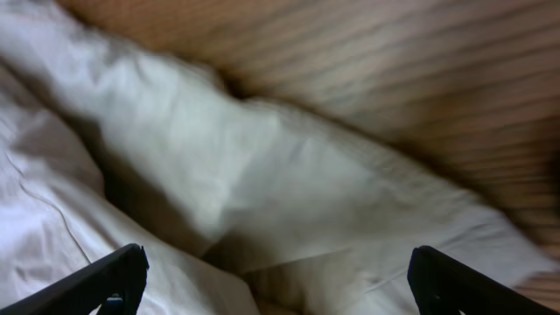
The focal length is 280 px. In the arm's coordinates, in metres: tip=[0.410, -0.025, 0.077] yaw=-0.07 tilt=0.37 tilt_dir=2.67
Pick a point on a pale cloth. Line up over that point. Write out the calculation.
Pale cloth: at (302, 206)
Where the gripper would land: (325, 178)
Gap right in the image ≈ -0.015 m
Gap up in the image ≈ -0.021 m
Image right, in the arm's axes = (cos(yaw), sin(yaw)) = (cos(-0.07), sin(-0.07)) = (0.998, -0.070)
Image up, in the arm's axes = (-sin(yaw), cos(yaw)) = (0.070, 0.998)
Move = gap right × image right + gap up × image up = -0.015 × (0.998, -0.070) + (-0.021) × (0.070, 0.998) = (-0.016, -0.020) m
Target = tip + move = (0.410, -0.025) + (-0.016, -0.020) = (0.394, -0.045) m
Length of the move = √((-0.016)² + (-0.020)²) = 0.026 m
Lined up before moving (within 0.02 m)? 0.026 ≥ 0.02, so no
